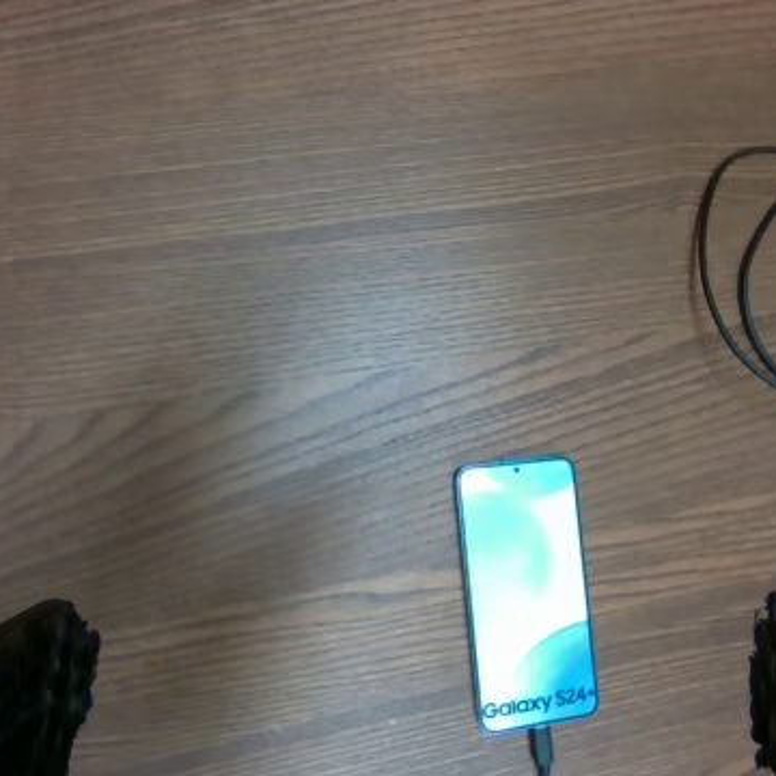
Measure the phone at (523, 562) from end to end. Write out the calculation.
Physical size ≈ 15.6 cm
Endpoints: (514, 462), (539, 724)
Apparent size = sqrt((539 - 514)^2 + (724 - 462)^2) = 263 px
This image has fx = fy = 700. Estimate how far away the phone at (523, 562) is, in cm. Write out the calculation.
Depth = focal length * physical size / apparent size = 700 * 15.6 / 263 = 41.5 cm
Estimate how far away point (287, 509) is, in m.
0.404
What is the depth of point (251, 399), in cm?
40.5
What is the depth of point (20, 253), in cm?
38.6
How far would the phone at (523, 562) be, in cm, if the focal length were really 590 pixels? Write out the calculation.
Depth = focal length * physical size / apparent size = 590 * 15.6 / 263 = 35.0 cm
